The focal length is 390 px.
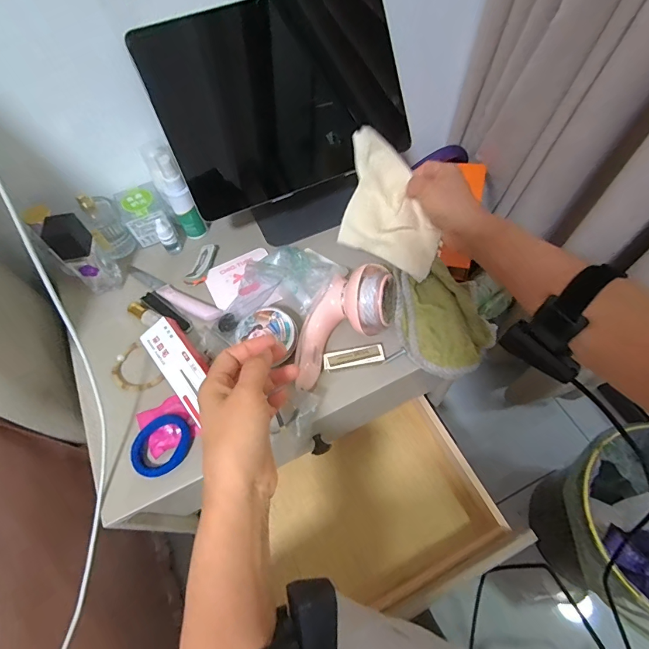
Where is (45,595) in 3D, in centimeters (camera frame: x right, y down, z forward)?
(-28.3, 27.4, 39.5)

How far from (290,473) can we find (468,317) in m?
0.397

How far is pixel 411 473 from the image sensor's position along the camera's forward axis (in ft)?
2.080

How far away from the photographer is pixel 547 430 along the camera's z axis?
31.86 inches

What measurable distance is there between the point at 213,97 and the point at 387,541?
107.70 inches

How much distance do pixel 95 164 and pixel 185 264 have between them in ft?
0.512

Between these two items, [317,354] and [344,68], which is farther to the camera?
[344,68]

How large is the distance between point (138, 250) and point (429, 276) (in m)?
0.390

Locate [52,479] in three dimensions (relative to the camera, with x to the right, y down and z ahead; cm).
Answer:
(-33.5, 19.1, 48.1)

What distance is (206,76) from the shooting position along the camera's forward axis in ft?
7.826

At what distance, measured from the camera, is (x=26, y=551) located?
0.399 meters

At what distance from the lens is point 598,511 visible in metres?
0.713

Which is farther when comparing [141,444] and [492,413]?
[492,413]

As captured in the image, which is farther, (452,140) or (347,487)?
(452,140)

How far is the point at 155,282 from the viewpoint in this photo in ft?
1.687

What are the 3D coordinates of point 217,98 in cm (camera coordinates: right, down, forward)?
(-68.6, -145.4, 251.2)

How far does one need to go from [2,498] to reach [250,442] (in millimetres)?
340

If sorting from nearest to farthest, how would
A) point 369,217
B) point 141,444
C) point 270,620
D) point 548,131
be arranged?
point 270,620, point 141,444, point 369,217, point 548,131

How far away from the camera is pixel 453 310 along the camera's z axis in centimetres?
43.1

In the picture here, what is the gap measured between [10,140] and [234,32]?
2.240 meters

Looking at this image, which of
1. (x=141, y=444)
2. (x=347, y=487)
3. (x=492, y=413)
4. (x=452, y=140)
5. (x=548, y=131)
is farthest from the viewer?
(x=492, y=413)

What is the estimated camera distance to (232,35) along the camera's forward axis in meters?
2.173

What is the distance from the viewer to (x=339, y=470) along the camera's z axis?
649 millimetres
